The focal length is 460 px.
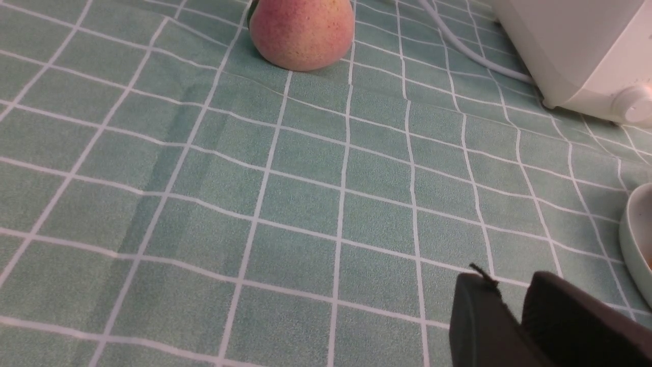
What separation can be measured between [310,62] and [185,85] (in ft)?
0.292

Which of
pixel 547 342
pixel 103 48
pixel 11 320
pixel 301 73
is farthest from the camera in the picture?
pixel 301 73

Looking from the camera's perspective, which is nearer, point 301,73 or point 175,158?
point 175,158

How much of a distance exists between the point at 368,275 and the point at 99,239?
131 millimetres

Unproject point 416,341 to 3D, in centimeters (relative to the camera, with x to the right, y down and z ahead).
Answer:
(4.3, 7.6, 23.0)

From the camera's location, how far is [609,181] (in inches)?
14.84

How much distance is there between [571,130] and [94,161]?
1.276 ft

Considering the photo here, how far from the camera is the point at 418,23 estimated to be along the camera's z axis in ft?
1.641

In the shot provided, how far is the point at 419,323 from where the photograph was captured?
0.238m

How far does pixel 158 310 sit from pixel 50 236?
5.6 centimetres

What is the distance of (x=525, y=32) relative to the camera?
454mm

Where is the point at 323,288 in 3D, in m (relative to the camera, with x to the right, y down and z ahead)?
(-0.003, 0.049, 0.229)

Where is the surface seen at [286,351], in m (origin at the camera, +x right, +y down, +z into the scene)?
(-0.019, 0.071, 0.201)

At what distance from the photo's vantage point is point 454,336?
0.371 feet

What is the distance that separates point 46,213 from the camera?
201mm

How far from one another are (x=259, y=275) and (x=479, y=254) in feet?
0.476

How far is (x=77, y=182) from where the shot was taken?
0.217 metres

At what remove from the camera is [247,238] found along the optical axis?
231 mm

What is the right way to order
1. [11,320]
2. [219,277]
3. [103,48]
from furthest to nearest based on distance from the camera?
[103,48]
[219,277]
[11,320]

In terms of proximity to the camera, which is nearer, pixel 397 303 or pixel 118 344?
pixel 118 344

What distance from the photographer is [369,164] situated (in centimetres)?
30.7

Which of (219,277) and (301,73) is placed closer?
(219,277)

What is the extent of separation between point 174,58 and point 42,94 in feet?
0.282
